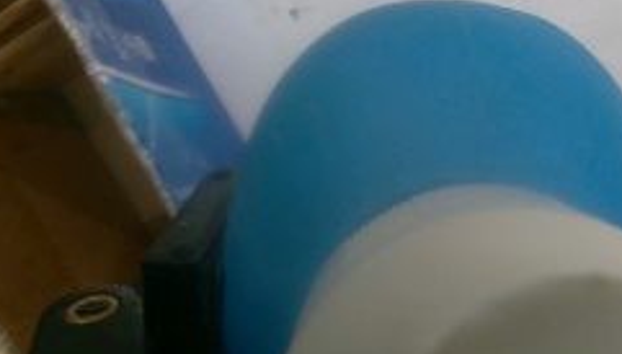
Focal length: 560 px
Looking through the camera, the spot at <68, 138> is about 37.8 cm away.
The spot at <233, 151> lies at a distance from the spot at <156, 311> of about 26.9 cm.
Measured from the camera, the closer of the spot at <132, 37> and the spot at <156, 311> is the spot at <156, 311>.
